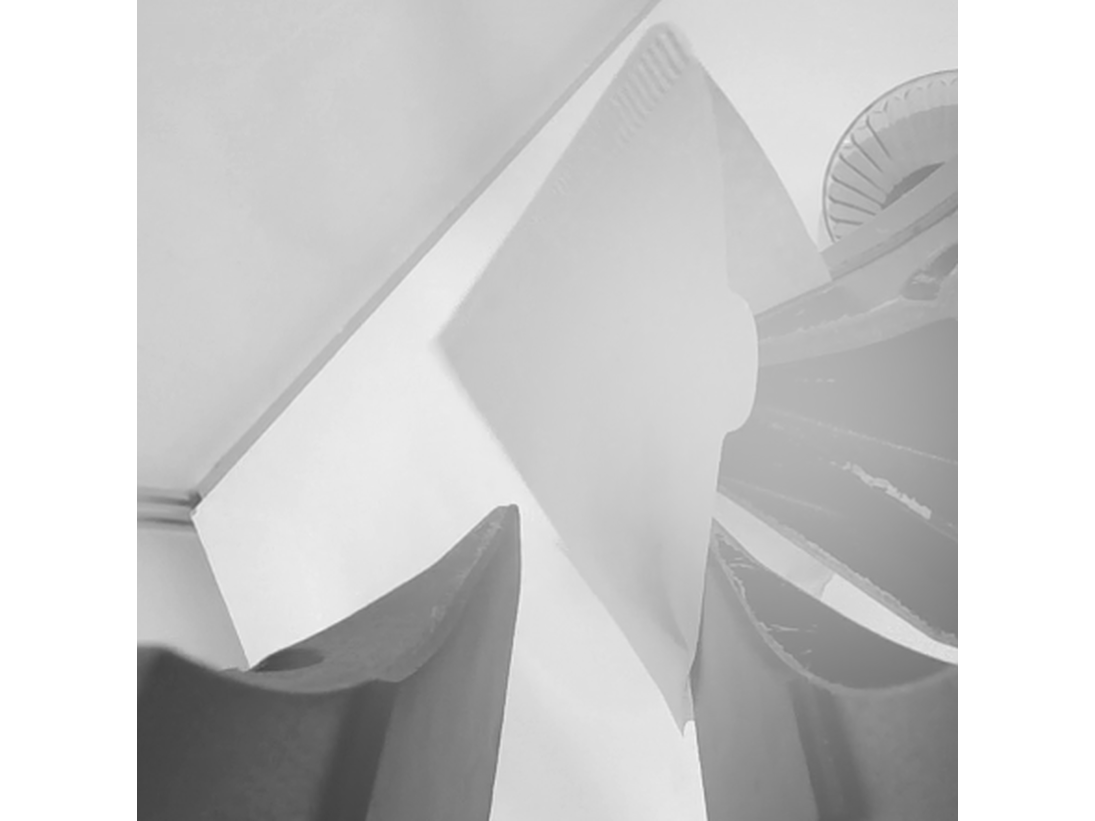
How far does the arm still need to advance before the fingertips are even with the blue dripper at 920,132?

About 24 cm, forward only.

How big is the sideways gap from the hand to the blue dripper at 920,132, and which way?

Should be 15 cm to the right.

